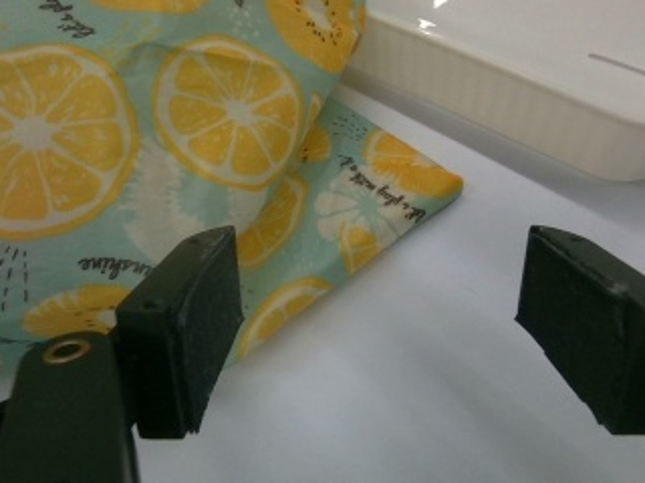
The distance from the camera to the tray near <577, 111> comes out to 15.3 cm.
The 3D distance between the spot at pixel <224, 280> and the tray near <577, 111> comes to 14.0 cm.
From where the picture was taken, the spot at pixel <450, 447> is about 13.2 cm away.
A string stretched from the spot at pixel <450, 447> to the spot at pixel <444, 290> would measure 5.4 cm.
